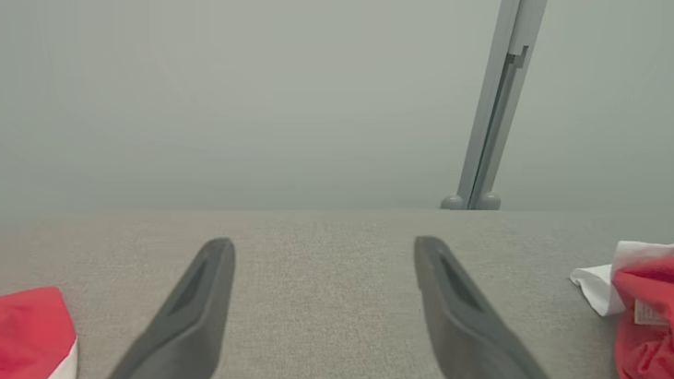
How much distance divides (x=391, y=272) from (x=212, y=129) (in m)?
0.432

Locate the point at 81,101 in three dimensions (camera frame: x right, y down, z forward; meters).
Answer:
(-0.374, -0.128, 0.662)

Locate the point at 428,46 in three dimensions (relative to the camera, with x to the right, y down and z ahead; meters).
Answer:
(0.138, -0.216, 0.704)

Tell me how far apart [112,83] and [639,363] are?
27.25 inches

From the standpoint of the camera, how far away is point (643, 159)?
0.853 metres

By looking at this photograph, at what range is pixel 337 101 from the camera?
722 millimetres

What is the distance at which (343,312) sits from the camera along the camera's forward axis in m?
0.343

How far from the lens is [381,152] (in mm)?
773

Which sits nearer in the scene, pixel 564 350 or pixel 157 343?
pixel 157 343

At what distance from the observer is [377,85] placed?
0.719 m

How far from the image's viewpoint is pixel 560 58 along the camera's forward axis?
74.7cm

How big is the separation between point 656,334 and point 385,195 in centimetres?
54.8

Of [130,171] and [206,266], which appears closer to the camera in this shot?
[206,266]

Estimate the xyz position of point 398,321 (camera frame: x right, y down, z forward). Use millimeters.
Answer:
(46, 99, 336)

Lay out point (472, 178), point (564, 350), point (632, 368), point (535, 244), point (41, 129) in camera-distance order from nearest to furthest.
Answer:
1. point (632, 368)
2. point (564, 350)
3. point (535, 244)
4. point (41, 129)
5. point (472, 178)

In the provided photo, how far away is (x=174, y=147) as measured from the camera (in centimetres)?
71.6

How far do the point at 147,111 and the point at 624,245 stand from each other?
631 mm

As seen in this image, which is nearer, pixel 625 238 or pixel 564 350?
pixel 564 350

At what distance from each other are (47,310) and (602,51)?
83.0cm

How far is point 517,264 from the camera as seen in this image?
1.368ft

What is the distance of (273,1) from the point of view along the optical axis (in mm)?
643

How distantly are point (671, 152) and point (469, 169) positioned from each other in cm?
39.5

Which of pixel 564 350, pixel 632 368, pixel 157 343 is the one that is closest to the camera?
pixel 157 343
